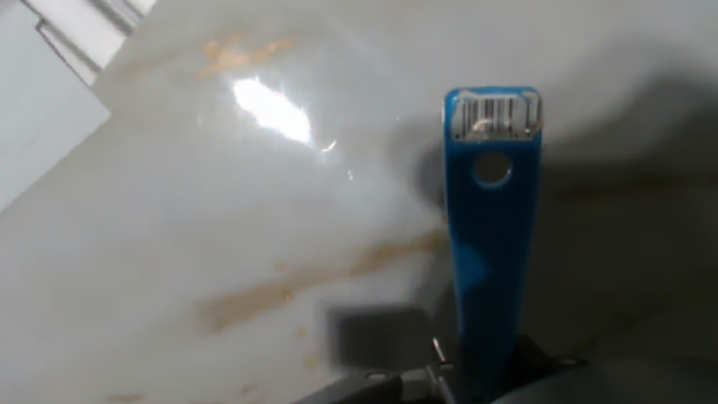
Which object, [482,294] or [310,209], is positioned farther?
[310,209]

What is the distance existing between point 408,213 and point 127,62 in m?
0.124

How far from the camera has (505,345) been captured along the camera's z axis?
0.480 ft

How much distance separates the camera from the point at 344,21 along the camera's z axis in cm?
25.7

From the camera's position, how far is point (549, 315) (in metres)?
0.270

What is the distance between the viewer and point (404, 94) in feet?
0.853

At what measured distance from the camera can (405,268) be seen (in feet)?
0.875

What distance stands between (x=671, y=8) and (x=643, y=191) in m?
0.073

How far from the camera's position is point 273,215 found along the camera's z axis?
0.264 meters

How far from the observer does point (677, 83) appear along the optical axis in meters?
0.262

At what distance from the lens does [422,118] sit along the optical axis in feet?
0.856

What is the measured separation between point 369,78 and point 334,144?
29mm

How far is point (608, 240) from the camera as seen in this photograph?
0.877ft

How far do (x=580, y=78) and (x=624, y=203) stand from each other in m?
0.053

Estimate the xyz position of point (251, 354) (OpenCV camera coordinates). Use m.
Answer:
(-0.043, 0.062, 0.269)

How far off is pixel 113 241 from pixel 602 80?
20.3 cm

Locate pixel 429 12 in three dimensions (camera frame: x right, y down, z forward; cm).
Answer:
(2.7, -7.3, 25.7)

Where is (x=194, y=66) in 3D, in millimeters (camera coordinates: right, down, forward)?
(-64, -52, 258)

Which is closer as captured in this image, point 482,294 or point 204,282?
point 482,294

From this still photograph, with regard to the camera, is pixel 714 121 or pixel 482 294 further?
pixel 714 121

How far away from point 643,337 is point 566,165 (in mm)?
78
